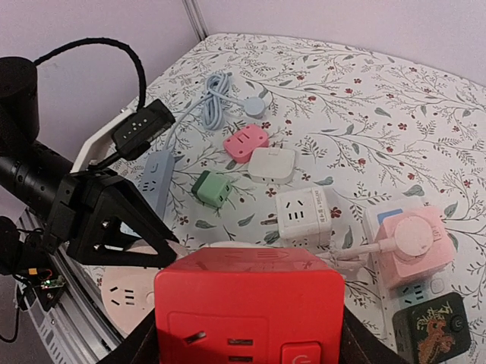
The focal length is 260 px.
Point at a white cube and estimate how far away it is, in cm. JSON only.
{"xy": [301, 214], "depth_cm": 27.0}
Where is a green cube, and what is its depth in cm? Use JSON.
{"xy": [212, 189], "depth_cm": 35.8}
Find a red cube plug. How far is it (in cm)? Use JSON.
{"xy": [250, 307], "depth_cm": 7.1}
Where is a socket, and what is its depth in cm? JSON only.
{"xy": [125, 299], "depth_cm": 19.6}
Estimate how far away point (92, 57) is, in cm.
51.6
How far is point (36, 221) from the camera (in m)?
0.463
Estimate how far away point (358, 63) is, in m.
0.487
